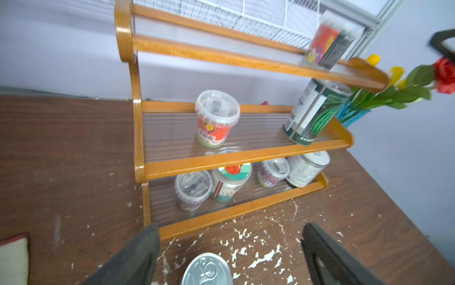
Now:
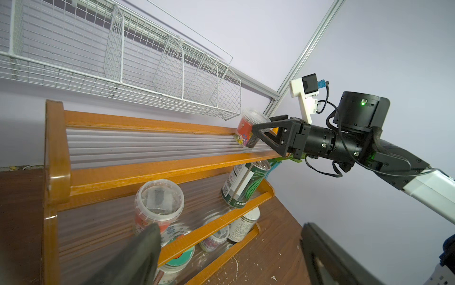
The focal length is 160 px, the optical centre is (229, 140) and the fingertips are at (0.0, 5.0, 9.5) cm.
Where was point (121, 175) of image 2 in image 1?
[174, 45]
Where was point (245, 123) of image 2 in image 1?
[326, 30]
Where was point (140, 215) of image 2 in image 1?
[199, 115]
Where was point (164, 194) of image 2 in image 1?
[221, 104]
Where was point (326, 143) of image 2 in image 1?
out of view
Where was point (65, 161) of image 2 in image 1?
[125, 16]
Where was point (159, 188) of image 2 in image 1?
[217, 99]
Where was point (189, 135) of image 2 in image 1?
[249, 43]
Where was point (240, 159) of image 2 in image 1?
[308, 70]
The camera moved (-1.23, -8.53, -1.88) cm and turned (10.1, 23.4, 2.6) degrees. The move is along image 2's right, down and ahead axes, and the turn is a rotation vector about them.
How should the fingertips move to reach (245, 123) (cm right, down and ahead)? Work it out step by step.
Same point in image 1: (326, 30)
Lens distortion: small, but non-square pixels can throw off triangulation
Depth: about 32.0 cm
Right of the camera: about 3.3 cm
Down from the camera: about -3.2 cm
Offset = (right, down, depth) - fingertips = (3.3, -3.2, 32.0) - (0.0, 5.0, 9.5) = (3.3, -8.2, 22.5) cm
Between the fingers? no
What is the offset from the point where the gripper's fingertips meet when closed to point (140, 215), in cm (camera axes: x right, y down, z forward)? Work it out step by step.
Same point in image 1: (199, 115)
Lens distortion: small, but non-square pixels can throw off triangulation
Depth: about 21.3 cm
Right of the camera: about -11.9 cm
Down from the camera: about 9.4 cm
Offset = (right, down, depth) - fingertips = (-11.9, 9.4, 21.3) - (0.0, 5.0, 9.5) = (-11.9, 4.4, 11.8) cm
Between the fingers? no
